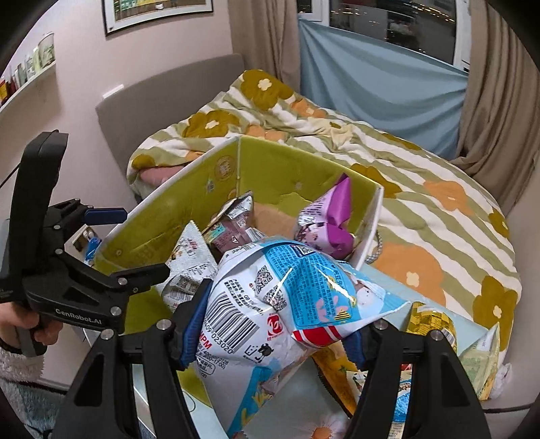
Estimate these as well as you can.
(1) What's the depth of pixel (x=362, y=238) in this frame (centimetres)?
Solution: approx. 21.8 cm
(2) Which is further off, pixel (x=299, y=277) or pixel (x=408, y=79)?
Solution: pixel (x=408, y=79)
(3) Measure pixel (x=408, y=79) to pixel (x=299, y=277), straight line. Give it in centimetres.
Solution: approx. 148.0 cm
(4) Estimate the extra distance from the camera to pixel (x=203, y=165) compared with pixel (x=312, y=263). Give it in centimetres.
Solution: approx. 20.9 cm
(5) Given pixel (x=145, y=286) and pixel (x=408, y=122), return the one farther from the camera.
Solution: pixel (x=408, y=122)
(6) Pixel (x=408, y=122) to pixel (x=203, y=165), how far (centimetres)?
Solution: approx. 141.5 cm
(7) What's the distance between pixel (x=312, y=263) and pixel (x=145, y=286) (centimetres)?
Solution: approx. 12.2 cm
